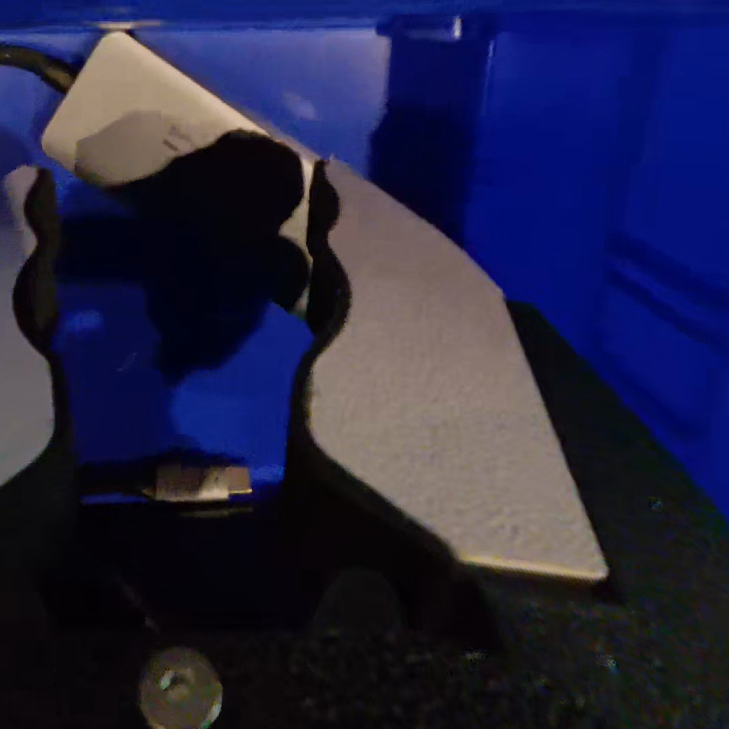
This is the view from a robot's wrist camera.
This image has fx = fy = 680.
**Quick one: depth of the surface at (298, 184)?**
~150 millimeters

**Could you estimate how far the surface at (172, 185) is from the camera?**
~145 millimeters

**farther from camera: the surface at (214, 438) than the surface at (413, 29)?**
Yes

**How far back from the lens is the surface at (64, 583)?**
~191 millimeters

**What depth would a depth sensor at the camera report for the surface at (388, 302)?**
~98 millimeters

